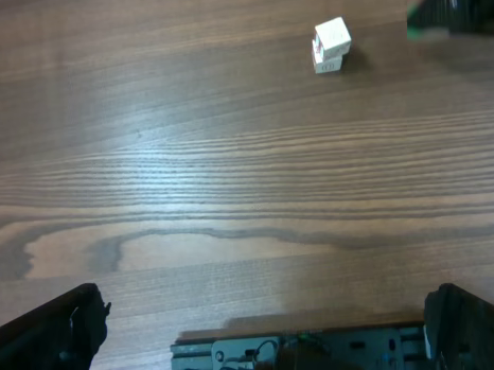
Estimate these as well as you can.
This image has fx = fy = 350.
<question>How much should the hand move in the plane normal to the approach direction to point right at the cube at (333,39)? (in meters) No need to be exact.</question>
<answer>The gripper should go 0.06 meters to the right and 0.05 meters up.</answer>
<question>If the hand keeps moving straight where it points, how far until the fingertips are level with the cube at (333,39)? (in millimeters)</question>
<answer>318 millimeters more.</answer>
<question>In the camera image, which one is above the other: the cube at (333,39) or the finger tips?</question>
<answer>In the camera image, the cube at (333,39) is above the finger tips.</answer>
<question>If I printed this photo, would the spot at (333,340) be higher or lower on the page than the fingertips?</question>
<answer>In the photo, the spot at (333,340) appears lower than the fingertips.</answer>
